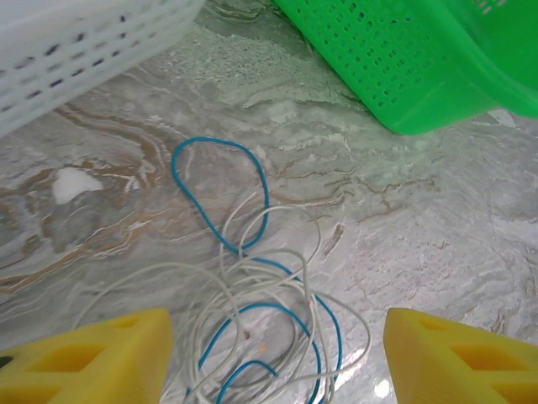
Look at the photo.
1. Quick one: lateral offset from the jaws to the white basket @ (62, 46) in centimetres? A rough figure will do. Use signs: + is right.
-8
2. how much do we translate the arm in the plane at right angles to the fingers to target the green basket @ (430, 63)
[centimetres] A rough figure will do. Count right and up as positive.
[8, 6]
3. Is the gripper going to be short of the green basket @ (430, 63) even after moving 7cm in the direction it points?
yep
